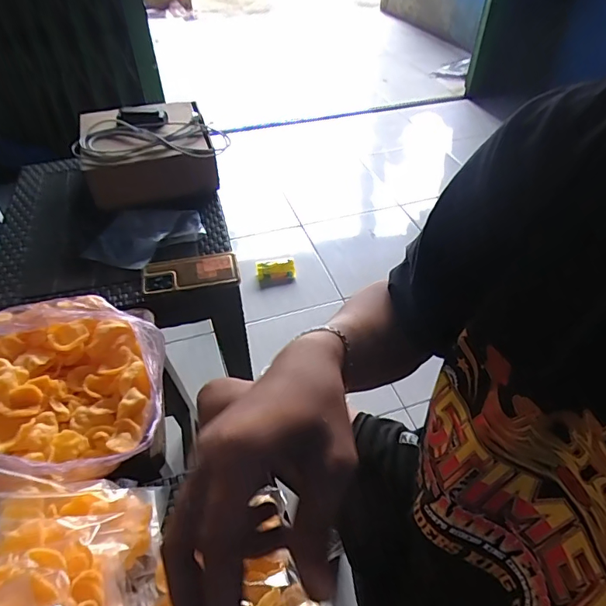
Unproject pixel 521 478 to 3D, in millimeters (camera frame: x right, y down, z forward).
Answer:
(133, 107, 281)

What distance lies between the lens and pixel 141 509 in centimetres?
48.8

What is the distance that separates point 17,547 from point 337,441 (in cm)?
36.4

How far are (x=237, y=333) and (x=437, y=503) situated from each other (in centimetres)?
58.7

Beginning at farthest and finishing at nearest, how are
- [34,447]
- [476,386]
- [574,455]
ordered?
1. [34,447]
2. [476,386]
3. [574,455]

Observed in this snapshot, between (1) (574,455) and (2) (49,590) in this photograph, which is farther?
(2) (49,590)

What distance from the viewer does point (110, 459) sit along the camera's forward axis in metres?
0.52

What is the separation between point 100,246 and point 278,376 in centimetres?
72.1

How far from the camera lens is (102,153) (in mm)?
895

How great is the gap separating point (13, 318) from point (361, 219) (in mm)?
2203

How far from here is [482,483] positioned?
0.978 ft

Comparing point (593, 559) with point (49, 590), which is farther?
point (49, 590)

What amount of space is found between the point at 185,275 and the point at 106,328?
18.9 centimetres

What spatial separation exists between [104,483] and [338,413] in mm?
375

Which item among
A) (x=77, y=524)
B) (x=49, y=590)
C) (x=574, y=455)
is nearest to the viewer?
(x=574, y=455)

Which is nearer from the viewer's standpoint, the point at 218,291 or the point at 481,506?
the point at 481,506

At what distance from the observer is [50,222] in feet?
3.07

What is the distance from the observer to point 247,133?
6.319 ft

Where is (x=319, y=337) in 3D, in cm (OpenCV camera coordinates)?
(1.0, 2.2, 29.3)

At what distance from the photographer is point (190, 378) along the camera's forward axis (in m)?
1.31

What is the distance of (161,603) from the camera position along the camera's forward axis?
0.46 meters

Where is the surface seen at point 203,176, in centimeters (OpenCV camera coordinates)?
(-21.8, -27.8, 100.2)

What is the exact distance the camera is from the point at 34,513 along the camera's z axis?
460 mm
